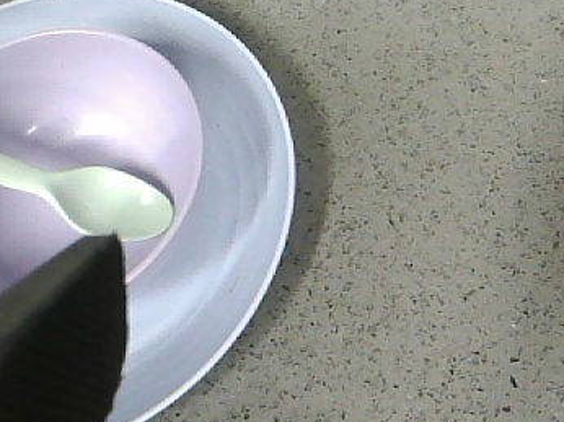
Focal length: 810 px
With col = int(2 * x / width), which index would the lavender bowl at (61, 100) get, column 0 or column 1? column 0
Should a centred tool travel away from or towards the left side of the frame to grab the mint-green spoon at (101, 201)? towards
